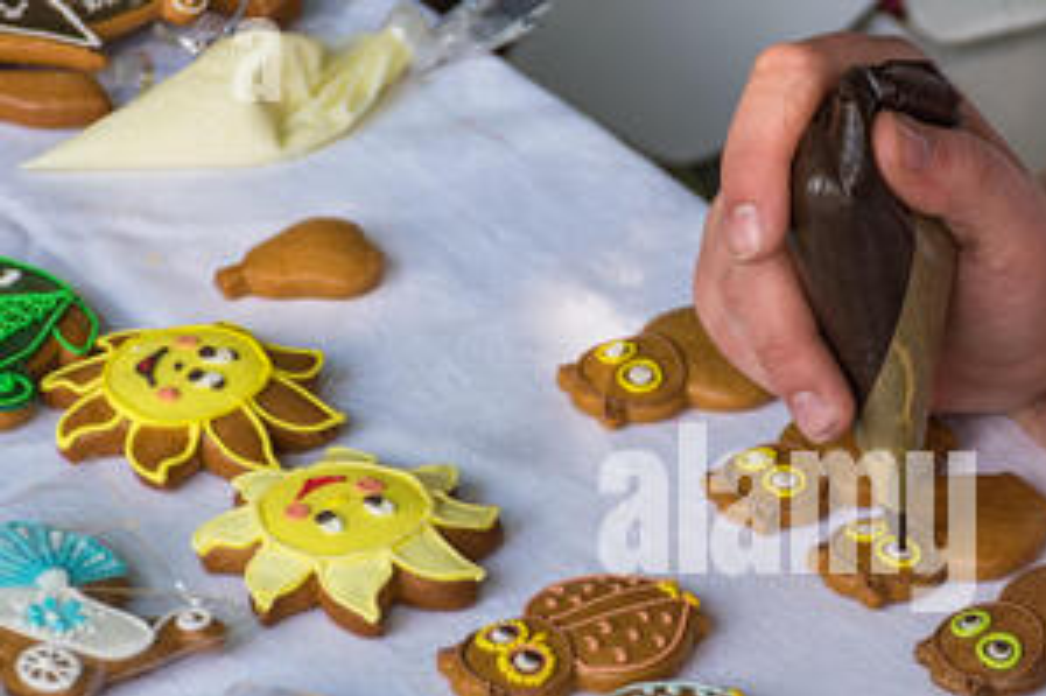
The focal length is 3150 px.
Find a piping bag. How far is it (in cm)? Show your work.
Pixel: (876, 264)
Edge pixels: (862, 68), (904, 543)
Size in pixels = √((904 - 862)² + (543 - 68)²) = 477 px
Physical size ≈ 12.6 cm
Depth = focal length · physical size / size in pixels = 3150 · 12.6 / 477 = 83.2 cm
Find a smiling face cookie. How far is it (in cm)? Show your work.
Pixel: (190, 403)
Edge pixels: (47, 400), (341, 414)
Size in pixels = √((341 - 47)² + (414 - 400)²) = 294 px
Physical size ≈ 8.2 cm
Depth = focal length · physical size / size in pixels = 3150 · 8.2 / 294 = 87.9 cm
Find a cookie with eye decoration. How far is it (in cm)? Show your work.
Pixel: (351, 540)
Edge pixels: (194, 540), (498, 540)
Size in pixels = 498 - 194 = 304 px
Physical size ≈ 8.0 cm
Depth = focal length · physical size / size in pixels = 3150 · 8.0 / 304 = 82.9 cm
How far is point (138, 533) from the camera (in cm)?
84.7
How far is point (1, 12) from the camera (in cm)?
103.4
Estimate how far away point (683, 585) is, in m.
0.840
